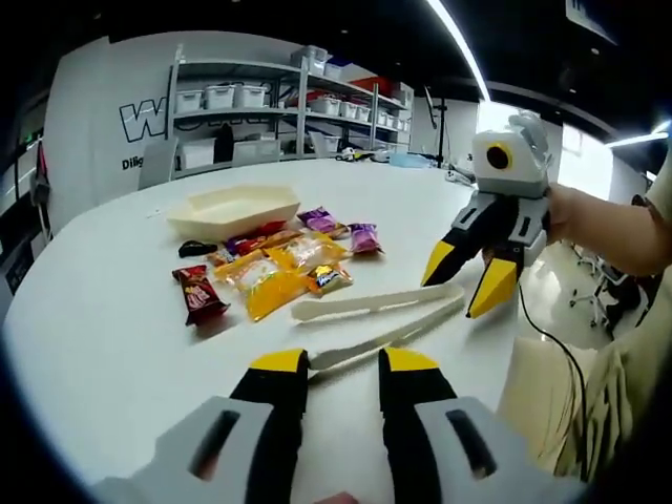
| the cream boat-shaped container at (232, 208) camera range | 35.6 cm. |
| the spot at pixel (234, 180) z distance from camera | 65.4 cm. |
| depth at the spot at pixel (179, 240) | 24.9 cm. |
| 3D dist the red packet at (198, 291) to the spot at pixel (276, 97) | 320.3 cm. |
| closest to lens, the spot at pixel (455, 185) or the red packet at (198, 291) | The red packet at (198, 291). |
